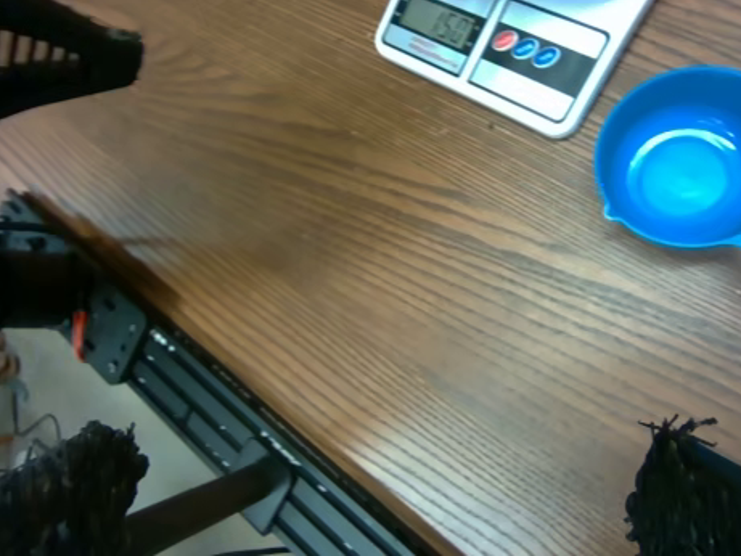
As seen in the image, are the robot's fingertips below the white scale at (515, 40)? yes
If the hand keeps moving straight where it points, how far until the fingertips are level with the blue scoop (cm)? 20.6
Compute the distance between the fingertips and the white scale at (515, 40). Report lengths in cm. 28.8
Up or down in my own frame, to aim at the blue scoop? up
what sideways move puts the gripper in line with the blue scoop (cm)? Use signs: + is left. -16.2
